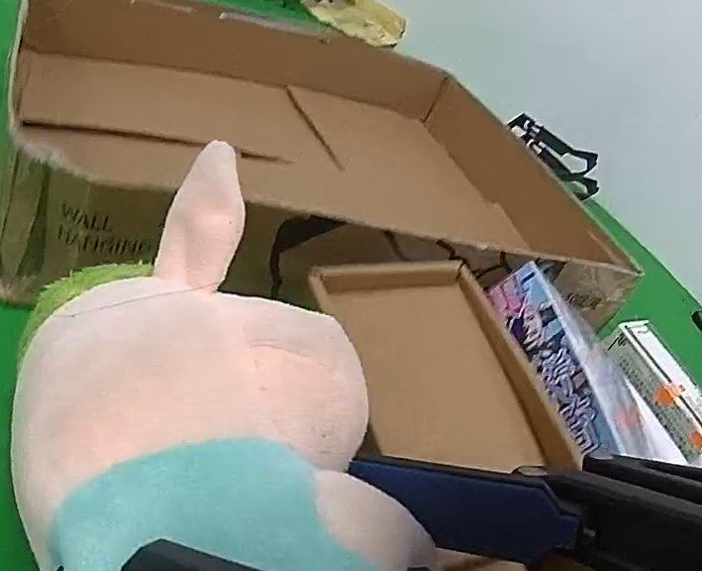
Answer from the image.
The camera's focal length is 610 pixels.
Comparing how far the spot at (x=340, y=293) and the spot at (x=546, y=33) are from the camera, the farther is the spot at (x=546, y=33).
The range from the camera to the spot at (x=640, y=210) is 0.792 metres.
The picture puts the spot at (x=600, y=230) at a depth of 0.456 metres.
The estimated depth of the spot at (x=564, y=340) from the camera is 0.276 metres.
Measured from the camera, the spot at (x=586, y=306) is 0.408 metres away.
